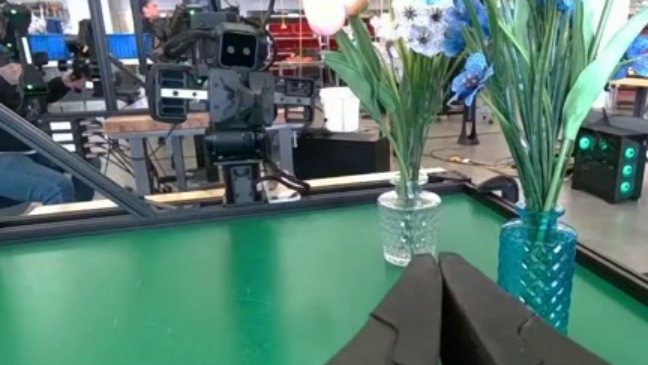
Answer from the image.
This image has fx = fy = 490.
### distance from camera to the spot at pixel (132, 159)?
2138 mm.

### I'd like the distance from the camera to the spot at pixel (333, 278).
537 mm.

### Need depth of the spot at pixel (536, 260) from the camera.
322 mm.

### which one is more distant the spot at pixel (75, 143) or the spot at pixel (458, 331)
The spot at pixel (75, 143).

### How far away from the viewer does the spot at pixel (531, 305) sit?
328 mm.

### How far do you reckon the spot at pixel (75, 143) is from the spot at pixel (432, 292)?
2328 mm.

